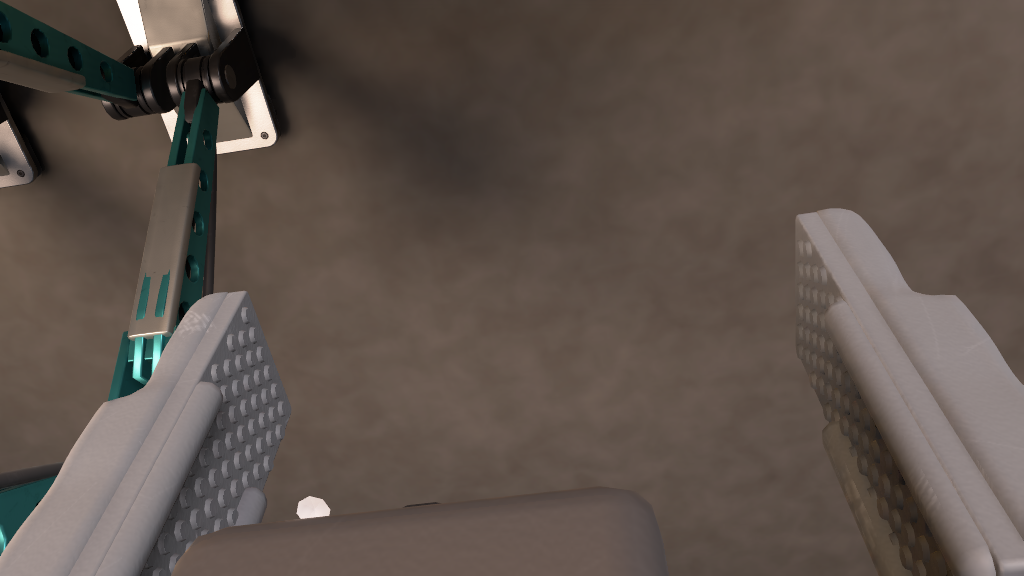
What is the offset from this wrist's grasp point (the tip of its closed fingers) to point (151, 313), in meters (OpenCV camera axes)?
(-0.279, 0.014, 0.514)

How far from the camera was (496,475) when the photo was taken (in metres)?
1.202

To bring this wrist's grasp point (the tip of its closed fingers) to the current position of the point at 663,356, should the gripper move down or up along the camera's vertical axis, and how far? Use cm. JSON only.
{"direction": "down", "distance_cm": 8.0}

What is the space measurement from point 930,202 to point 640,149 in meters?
0.332

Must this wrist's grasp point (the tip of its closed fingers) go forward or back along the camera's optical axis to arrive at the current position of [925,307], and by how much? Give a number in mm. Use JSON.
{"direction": "back", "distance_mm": 41}

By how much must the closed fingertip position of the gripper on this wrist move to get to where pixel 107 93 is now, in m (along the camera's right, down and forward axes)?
(-0.351, -0.173, 0.599)

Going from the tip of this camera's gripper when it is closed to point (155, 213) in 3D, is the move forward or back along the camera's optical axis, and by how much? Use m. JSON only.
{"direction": "forward", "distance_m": 0.565}

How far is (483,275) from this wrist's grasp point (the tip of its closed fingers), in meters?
0.880

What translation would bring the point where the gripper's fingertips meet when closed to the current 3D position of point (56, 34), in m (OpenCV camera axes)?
(-0.361, -0.205, 0.532)

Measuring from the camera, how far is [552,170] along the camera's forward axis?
96.6cm

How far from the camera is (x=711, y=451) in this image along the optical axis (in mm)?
1171

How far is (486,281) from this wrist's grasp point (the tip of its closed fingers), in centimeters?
88.4

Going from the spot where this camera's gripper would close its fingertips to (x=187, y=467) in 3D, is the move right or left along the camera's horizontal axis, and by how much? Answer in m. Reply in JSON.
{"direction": "left", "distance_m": 0.047}

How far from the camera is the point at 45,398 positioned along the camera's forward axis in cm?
114.8

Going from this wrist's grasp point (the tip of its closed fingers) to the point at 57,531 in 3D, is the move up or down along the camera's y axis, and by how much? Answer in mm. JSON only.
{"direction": "down", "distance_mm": 24}

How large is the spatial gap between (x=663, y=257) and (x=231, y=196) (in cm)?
49.8

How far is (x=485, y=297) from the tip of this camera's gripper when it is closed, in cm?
89.6

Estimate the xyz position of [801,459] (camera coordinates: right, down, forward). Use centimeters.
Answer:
(38.8, 23.0, 117.5)

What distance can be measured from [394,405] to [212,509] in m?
1.025

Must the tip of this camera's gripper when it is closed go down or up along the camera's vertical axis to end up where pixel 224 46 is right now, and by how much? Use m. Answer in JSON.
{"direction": "up", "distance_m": 0.231}
